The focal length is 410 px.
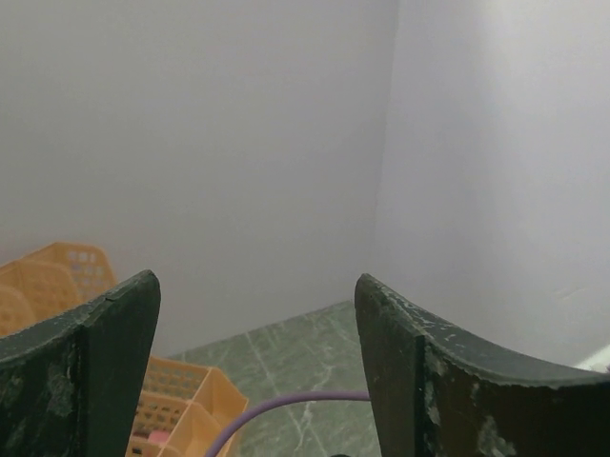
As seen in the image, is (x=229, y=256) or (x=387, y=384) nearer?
(x=387, y=384)

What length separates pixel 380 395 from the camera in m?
0.114

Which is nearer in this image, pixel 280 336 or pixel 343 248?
pixel 280 336

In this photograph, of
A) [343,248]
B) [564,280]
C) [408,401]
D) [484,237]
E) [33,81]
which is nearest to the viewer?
[408,401]

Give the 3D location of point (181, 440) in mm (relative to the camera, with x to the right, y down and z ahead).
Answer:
(-165, 282, 532)

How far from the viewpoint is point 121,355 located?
0.348 ft

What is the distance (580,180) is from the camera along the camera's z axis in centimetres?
71.4

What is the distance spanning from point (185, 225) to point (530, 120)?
651 mm

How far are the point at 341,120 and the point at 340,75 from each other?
0.093 metres

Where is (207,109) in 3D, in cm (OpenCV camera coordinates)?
(-17.4, -21.1, 72.0)

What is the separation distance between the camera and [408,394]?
0.301 ft

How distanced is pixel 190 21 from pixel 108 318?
2.246 ft

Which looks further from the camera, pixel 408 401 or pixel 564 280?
pixel 564 280

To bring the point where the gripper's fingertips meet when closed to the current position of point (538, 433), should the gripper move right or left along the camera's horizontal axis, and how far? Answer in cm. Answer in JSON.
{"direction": "right", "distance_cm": 4.7}

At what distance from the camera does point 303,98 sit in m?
0.840

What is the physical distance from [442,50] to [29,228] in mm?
839

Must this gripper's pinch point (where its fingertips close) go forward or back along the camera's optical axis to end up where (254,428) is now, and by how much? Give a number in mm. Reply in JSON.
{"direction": "forward", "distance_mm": 494}

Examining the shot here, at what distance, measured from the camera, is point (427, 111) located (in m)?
0.919

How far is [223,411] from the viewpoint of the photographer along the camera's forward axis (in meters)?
0.647

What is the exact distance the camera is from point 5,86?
0.529 m

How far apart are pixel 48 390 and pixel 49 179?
0.631 m

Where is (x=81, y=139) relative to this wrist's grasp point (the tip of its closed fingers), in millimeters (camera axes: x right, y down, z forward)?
(-326, -155, 457)

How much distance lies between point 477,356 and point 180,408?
58.1 cm

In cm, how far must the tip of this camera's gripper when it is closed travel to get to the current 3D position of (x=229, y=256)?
70.0

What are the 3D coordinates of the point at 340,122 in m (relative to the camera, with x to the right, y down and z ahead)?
(0.077, -0.234, 0.917)

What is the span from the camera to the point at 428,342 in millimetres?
85

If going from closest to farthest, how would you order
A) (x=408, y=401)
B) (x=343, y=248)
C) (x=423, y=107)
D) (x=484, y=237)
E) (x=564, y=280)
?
(x=408, y=401), (x=564, y=280), (x=484, y=237), (x=423, y=107), (x=343, y=248)
